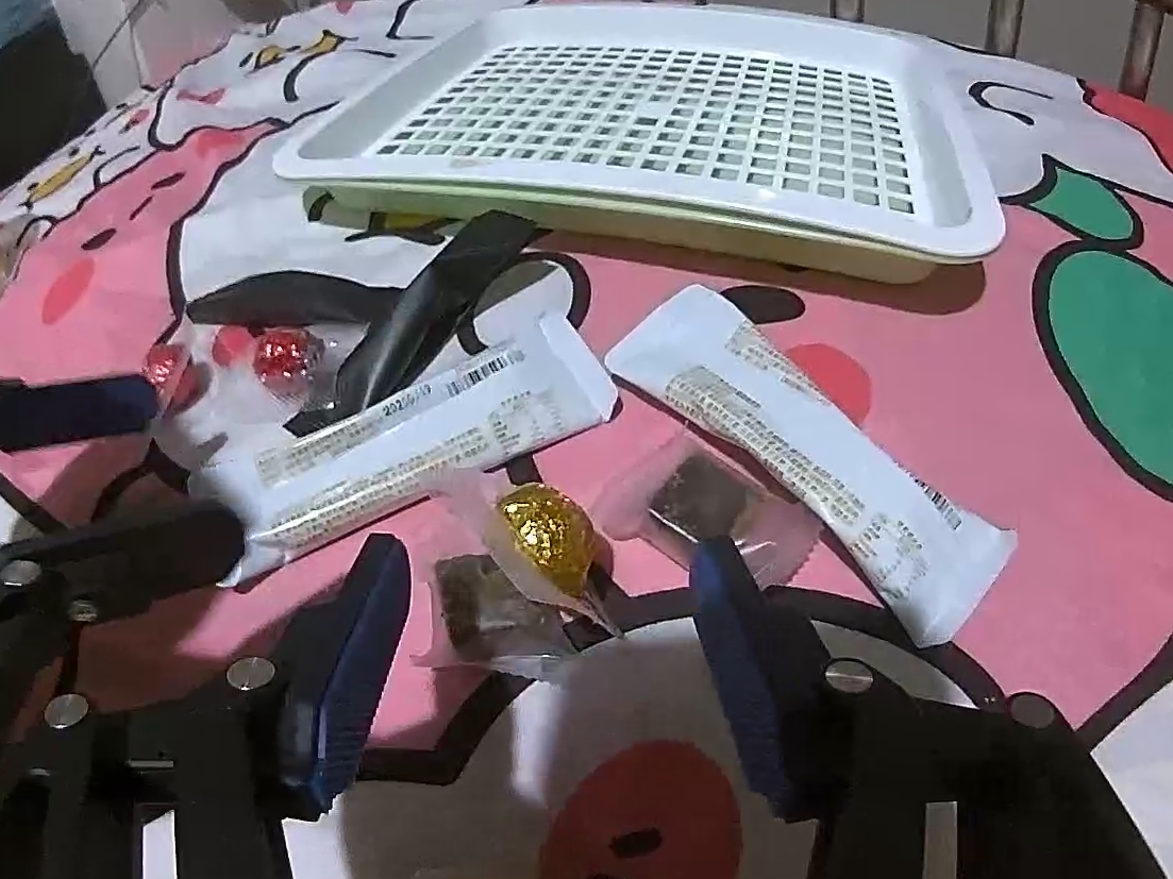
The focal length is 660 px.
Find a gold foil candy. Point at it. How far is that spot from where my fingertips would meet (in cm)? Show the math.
Where the fingertips would meet: pixel (547, 561), depth ≈ 12.9 cm
Gold foil candy: pixel (550, 526), depth ≈ 13.6 cm
Forward = object depth − fingertip depth = 13.6 − 12.9 = 0.7 cm
Right of the fingertips ≈ 0.1 cm
Down from the fingertips ≈ -0.6 cm
Distance = √(forward² + right² + down²) = √(0.7² + 0.1² + (-0.6)²) = 0.9 cm
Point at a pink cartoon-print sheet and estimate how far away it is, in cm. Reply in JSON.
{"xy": [1070, 430], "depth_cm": 16.5}
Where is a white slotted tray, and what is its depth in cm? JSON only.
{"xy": [804, 129], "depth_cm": 29.1}
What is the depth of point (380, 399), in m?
0.209
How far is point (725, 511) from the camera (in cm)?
15.4
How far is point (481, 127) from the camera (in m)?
0.327
